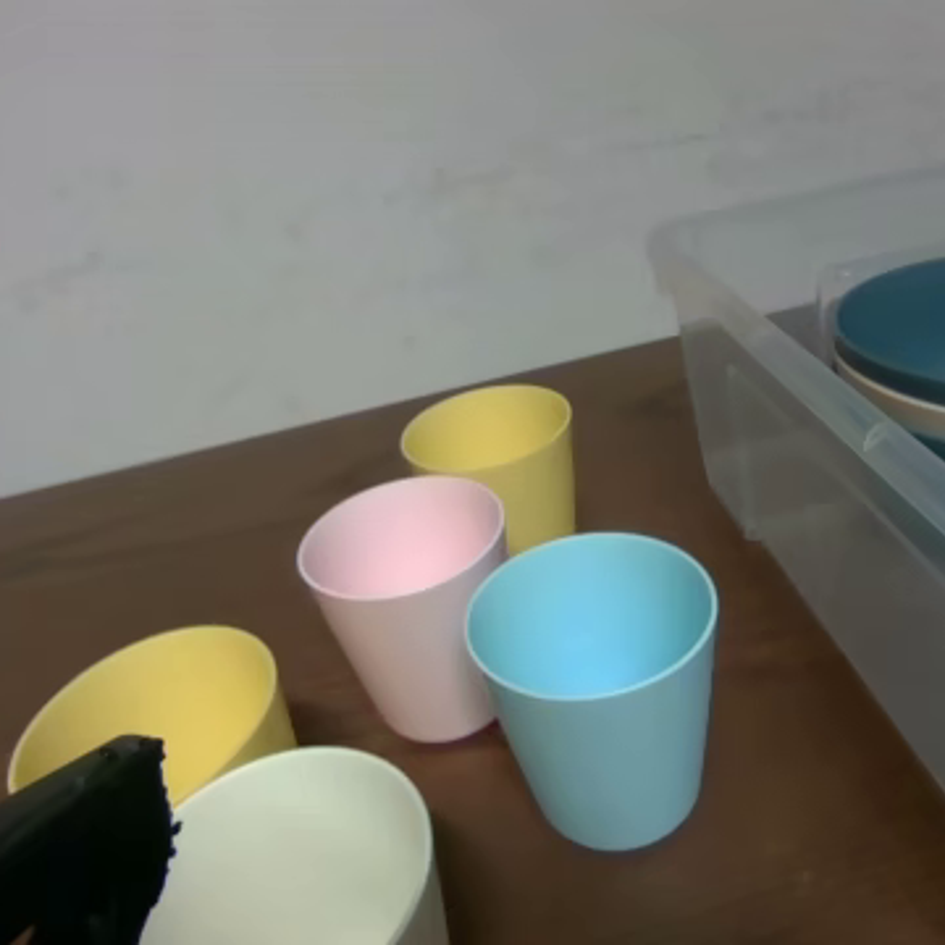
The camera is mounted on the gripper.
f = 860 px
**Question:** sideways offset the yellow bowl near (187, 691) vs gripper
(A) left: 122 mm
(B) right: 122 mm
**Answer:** (A) left: 122 mm

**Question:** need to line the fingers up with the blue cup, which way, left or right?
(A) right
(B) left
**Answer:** (A) right

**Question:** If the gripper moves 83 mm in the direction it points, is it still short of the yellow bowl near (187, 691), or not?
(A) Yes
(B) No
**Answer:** (A) Yes

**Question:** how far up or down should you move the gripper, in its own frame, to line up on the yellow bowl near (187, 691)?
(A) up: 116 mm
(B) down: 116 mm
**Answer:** (B) down: 116 mm

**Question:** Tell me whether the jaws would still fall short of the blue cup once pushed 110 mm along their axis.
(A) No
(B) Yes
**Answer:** (B) Yes

